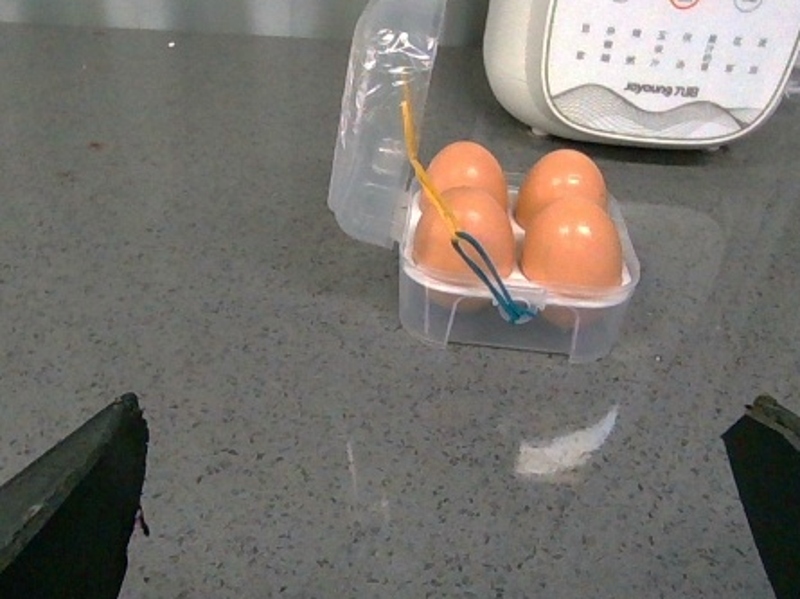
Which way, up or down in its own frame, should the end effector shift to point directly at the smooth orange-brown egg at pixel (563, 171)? To aim directly at the smooth orange-brown egg at pixel (563, 171), the end effector must shift, in its own frame, down.
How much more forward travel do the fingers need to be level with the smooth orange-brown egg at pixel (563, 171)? Depth-wise, along the approach, the smooth orange-brown egg at pixel (563, 171) lies in front of the fingers by 23 cm.
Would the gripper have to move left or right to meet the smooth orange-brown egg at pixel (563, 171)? The side of the gripper that the smooth orange-brown egg at pixel (563, 171) is on is the right.
